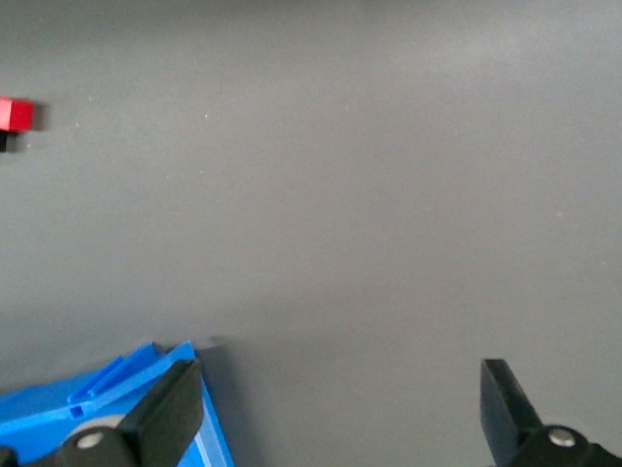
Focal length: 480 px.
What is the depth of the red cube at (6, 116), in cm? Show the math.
Real size ≈ 3.7 cm
Edge pixels: (4, 129), (9, 99)
Size in the image = √((9 - 4)² + (129 - 99)²) = 30 px
Distance = focal length · real size / size in the image = 480 · 3.7 / 30 = 59.2 cm
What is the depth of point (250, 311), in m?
0.630
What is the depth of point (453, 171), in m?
0.595
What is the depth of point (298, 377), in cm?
64.3
